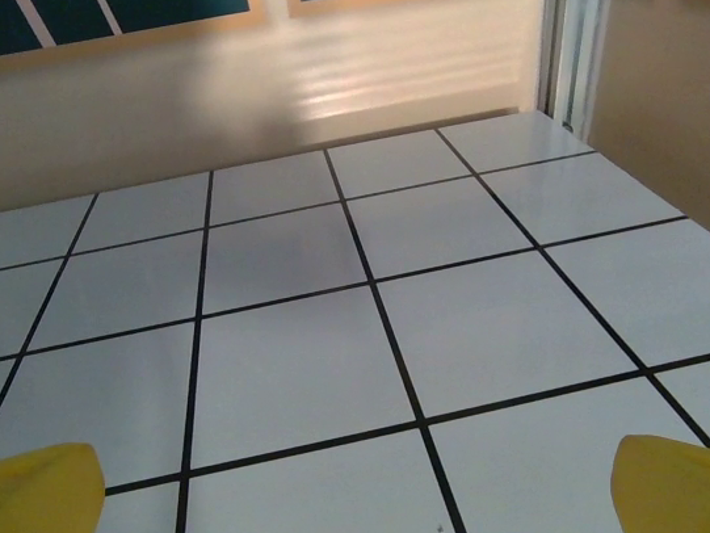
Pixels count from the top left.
Has the point at (x=423, y=16) got more than 200mm of space between it and the camera? (Y/N)
Y
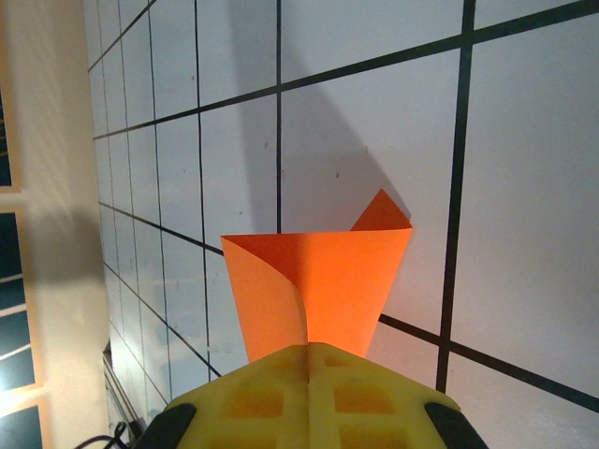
Has the point at (x=479, y=427) got more than 70mm of space between it and the camera? (Y/N)
Y
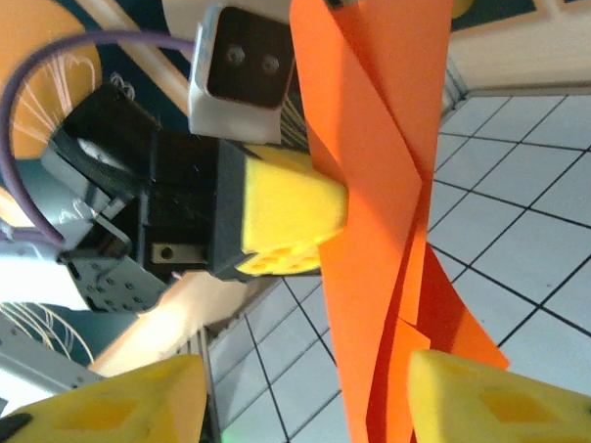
Has the point at (x=169, y=238) got more than 400mm of space between it and the camera? (Y/N)
N
